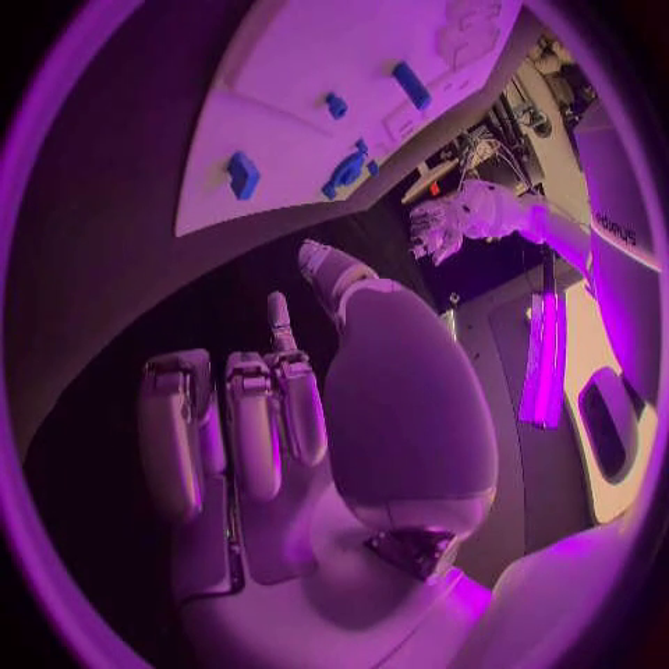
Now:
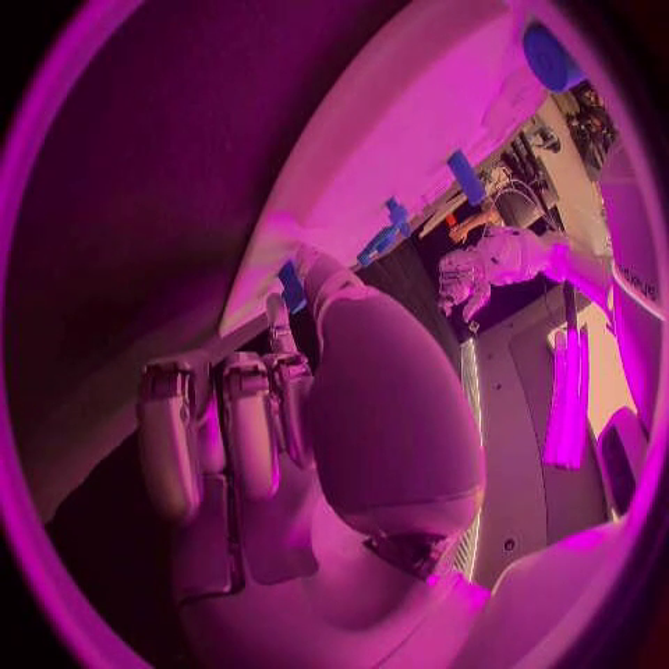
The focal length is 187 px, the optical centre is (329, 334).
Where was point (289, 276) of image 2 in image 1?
[238, 164]
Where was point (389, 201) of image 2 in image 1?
[330, 98]
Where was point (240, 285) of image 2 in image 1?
[193, 167]
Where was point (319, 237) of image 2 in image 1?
[268, 134]
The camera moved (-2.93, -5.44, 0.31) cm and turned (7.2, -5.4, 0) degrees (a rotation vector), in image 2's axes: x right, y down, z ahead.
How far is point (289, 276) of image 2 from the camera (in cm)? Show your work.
Match in image 1: (238, 164)
Lens distortion: too large to triangulate
Estimated depth: about 12.0 cm
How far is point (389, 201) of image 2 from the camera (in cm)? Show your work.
Match in image 1: (330, 98)
Lens distortion: too large to triangulate
Estimated depth: about 10.8 cm
